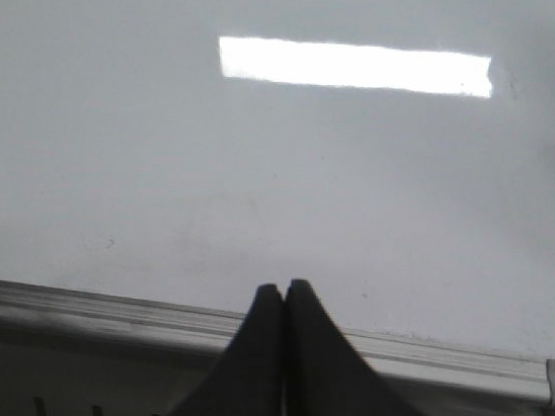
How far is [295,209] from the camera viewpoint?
25.1cm

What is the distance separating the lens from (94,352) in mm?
249

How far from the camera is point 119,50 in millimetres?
274

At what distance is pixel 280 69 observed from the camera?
0.876 ft

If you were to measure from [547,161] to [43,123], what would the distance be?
0.863ft

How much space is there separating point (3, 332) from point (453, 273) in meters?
0.221

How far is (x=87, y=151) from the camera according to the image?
0.262 m

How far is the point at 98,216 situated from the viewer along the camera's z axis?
255 mm

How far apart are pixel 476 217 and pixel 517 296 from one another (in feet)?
0.135

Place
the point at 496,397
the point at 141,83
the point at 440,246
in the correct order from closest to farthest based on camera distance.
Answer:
1. the point at 496,397
2. the point at 440,246
3. the point at 141,83

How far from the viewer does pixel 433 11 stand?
0.881 ft

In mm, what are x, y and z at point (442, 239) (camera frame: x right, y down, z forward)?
(81, 15, 245)

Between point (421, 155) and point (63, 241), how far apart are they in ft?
0.614

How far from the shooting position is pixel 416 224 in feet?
0.811

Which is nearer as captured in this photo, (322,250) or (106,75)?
(322,250)

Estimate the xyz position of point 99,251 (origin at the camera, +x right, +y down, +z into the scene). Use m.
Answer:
(-0.089, 0.022, 0.252)

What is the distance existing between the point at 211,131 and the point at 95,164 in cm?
6.2

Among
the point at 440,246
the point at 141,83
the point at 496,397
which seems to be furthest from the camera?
the point at 141,83

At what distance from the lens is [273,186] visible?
0.834 feet

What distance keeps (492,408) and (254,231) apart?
134 mm

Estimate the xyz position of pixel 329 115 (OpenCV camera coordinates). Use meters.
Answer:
(0.028, -0.049, 0.261)

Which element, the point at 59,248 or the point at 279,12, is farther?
the point at 279,12

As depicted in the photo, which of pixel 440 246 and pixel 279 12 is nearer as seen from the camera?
pixel 440 246
